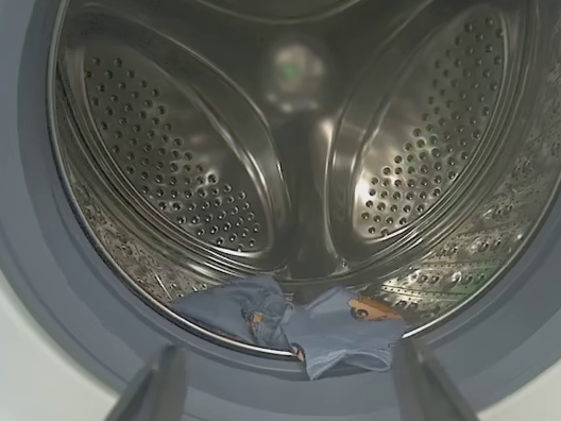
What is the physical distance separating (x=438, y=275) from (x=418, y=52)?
21.8cm

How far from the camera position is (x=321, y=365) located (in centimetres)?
33.4

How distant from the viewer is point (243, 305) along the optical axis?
445mm

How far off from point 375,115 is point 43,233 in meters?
0.35

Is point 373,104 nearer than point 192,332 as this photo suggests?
No

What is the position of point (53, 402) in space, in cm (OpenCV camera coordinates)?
(-12.4, 10.5, 27.9)

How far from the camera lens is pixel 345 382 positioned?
32.1 cm

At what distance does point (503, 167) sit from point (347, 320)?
253 mm

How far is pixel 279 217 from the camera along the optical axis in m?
0.56

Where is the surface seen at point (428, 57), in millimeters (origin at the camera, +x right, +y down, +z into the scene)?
(138, -142, 495)

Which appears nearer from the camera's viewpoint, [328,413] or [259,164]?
[328,413]

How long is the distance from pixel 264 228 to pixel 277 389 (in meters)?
0.27

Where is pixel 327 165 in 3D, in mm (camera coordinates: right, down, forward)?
(48, -45, 534)

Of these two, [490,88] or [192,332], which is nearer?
[192,332]

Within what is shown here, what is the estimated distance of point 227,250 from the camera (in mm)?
565

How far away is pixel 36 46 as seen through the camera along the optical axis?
22.6 cm

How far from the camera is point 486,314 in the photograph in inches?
12.78

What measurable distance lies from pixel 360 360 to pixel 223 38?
31.0cm

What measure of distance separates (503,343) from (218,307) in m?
0.23

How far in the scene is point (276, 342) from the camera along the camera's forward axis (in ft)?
1.20

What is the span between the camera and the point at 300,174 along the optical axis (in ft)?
1.77
